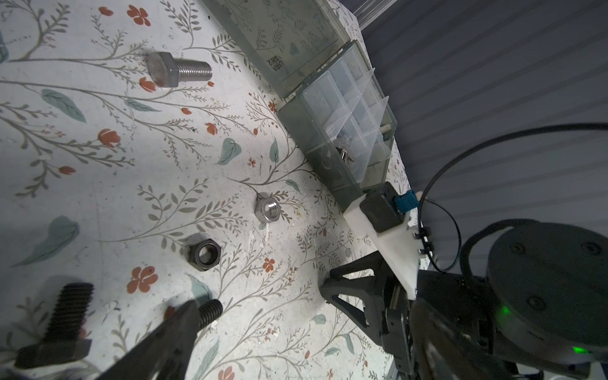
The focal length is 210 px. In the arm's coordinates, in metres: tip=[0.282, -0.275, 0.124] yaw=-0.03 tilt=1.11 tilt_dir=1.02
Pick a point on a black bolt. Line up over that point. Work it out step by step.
Black bolt: pixel (62, 322)
Where the gripper would land: (208, 305)
Offset right in the image: about -0.073 m
Offset up in the image: about -0.004 m
Image right, in the arm's axes = (cos(yaw), sin(yaw)) = (cos(-0.03), sin(-0.03)) = (1.000, -0.030)
Image up, in the arm's axes = (-sin(yaw), cos(yaw)) = (0.030, 1.000)
Move = offset right * image right + offset up * image up = -0.073 * (1.000, -0.030) + (-0.004) * (0.030, 1.000) = (-0.073, -0.002) m
New position = tip + move = (0.282, -0.275) + (-0.073, -0.002) = (0.209, -0.277) m
Length of the move = sqrt((-0.073)^2 + (-0.002)^2) = 0.073 m
Lined up to begin with (within 0.02 m)? 0.073 >= 0.02, so no
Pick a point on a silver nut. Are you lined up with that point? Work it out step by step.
Silver nut: pixel (268, 209)
Where the gripper would land: (208, 305)
Offset right in the image: about 0.048 m
Offset up in the image: about 0.081 m
Image right, in the arm's axes = (cos(yaw), sin(yaw)) = (cos(-0.03), sin(-0.03)) = (1.000, -0.030)
Image up, in the arm's axes = (-sin(yaw), cos(yaw)) = (0.030, 1.000)
Move = offset right * image right + offset up * image up = 0.048 * (1.000, -0.030) + 0.081 * (0.030, 1.000) = (0.050, 0.080) m
New position = tip + move = (0.282, -0.275) + (0.050, 0.080) = (0.332, -0.195) m
Length of the move = sqrt(0.050^2 + 0.080^2) = 0.094 m
Lined up (within 0.02 m)? 0.094 >= 0.02, so no
